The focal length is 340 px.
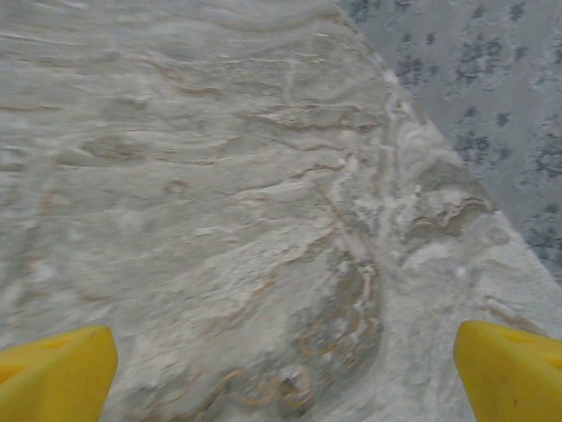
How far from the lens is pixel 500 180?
324 millimetres

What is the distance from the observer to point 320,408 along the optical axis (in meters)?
0.17

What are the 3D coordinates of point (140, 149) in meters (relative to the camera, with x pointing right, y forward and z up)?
(-0.097, 0.233, 0.042)

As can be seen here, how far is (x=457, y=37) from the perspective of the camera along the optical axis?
33.7 centimetres

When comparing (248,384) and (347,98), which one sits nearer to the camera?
(248,384)

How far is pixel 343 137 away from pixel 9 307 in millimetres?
236

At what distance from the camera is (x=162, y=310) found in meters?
0.18

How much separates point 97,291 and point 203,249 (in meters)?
0.06

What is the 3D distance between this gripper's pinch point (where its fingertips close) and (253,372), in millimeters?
98

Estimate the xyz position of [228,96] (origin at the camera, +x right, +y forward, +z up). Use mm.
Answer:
(-42, 268, 89)

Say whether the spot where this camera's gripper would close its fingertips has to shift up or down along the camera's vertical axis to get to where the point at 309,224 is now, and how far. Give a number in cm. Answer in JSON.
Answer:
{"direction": "up", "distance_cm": 2.6}

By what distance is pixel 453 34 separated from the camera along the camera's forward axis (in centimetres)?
33.9

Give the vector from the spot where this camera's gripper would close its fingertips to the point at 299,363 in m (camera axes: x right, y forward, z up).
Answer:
(0.008, 0.090, -0.046)

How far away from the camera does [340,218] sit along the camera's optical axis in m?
0.23

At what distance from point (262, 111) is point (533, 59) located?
0.23 m

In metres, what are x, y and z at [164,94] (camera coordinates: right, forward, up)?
(-0.090, 0.260, 0.088)

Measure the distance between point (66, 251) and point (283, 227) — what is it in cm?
12.6

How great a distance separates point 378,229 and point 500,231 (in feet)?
0.33

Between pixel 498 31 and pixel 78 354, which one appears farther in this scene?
pixel 498 31

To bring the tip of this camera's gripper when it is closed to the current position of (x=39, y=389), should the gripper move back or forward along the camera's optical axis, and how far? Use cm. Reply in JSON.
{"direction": "back", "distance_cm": 2.6}

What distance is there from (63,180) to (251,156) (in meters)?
0.12

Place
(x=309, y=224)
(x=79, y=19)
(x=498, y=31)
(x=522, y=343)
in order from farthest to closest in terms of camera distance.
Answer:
(x=498, y=31), (x=79, y=19), (x=309, y=224), (x=522, y=343)

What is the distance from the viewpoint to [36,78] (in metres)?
0.24

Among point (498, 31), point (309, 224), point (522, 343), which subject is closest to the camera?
point (522, 343)

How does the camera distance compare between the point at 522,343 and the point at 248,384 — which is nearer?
the point at 522,343

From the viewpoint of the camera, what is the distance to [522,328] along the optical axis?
0.22 metres

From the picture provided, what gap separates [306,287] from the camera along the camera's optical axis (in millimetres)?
205
